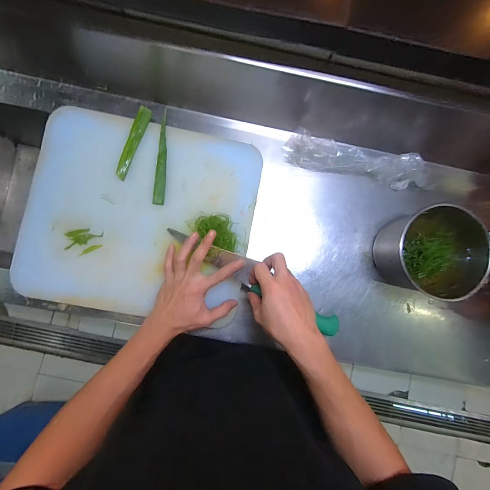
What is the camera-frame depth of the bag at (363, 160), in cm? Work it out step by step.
Edge pixels: (282, 147), (427, 177)
Actual size across the view ≈ 29.0 cm
Size in pixels = sqrt((427 - 282)^2 + (177 - 147)^2) = 148 px
Focal length ≈ 270 px
Distance from the camera = focal length * actual size / size in pixels = 270 * 29.0 / 148 = 52.9 cm
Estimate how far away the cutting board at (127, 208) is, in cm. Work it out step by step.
Edge pixels: (28, 196), (247, 243)
Actual size across the view ≈ 39.6 cm
Size in pixels = sqrt((247 - 28)^2 + (243 - 196)^2) = 224 px
Distance from the camera = focal length * actual size / size in pixels = 270 * 39.6 / 224 = 47.7 cm
